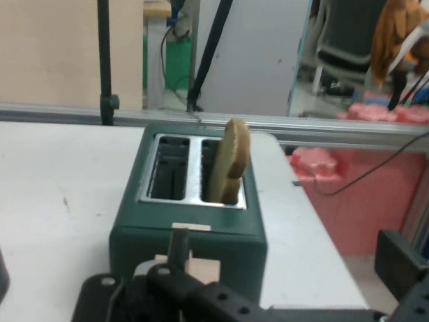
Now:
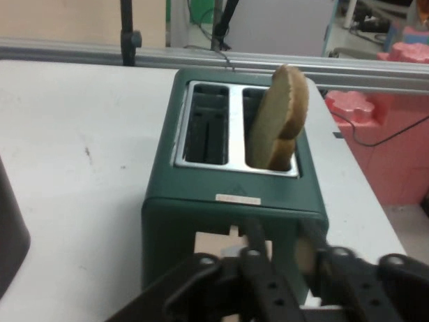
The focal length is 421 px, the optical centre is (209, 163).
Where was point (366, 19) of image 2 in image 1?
[332, 86]
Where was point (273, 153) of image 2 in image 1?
[223, 189]
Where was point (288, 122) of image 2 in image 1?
[233, 163]
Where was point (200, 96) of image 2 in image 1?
[165, 147]
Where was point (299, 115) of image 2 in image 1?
[242, 158]
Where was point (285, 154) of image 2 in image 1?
[233, 190]
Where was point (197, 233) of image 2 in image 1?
[156, 255]
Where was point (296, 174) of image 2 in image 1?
[243, 206]
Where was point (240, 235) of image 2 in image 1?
[193, 256]
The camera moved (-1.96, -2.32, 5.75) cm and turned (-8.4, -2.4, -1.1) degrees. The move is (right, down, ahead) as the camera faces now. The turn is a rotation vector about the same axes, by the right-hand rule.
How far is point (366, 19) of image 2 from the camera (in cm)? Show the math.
In image 1: (332, 86)
Lens distortion: small
Without the rotation = (332, 86) rotated by (8.4, 2.4, 1.1) degrees = (359, 21)
Shift in x = 359 - 366 = -7 px, too small to triangulate
Depth ~ 253.3 cm
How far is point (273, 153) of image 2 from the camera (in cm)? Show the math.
In image 1: (223, 189)
Lens distortion: small
Without the rotation = (223, 189) rotated by (8.4, 2.4, 1.1) degrees = (241, 128)
Shift in x = 241 - 273 = -32 px
Pixels from centre = 241 - 209 = 32 px
Depth = (focal length * move right - pixels from centre * move ahead) / shift = (421 * (-1.96) - 32 * 5.75) / (-32) = (-825.16 - 184) / (-32) = -1009.16 / (-32) = 31.5 cm
